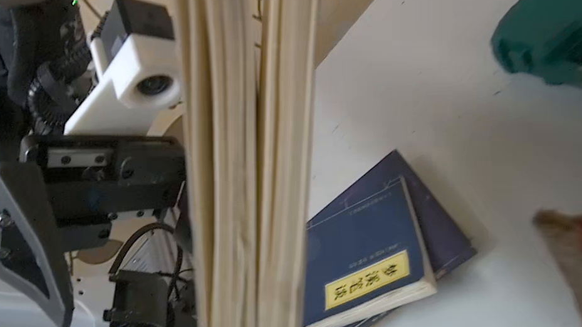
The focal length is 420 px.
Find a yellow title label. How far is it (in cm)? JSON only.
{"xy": [388, 270], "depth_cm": 39.9}
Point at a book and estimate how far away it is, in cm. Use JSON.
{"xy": [451, 249], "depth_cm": 38.0}
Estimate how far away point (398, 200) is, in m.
0.437
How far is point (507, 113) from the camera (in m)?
0.437
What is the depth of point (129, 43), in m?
0.222
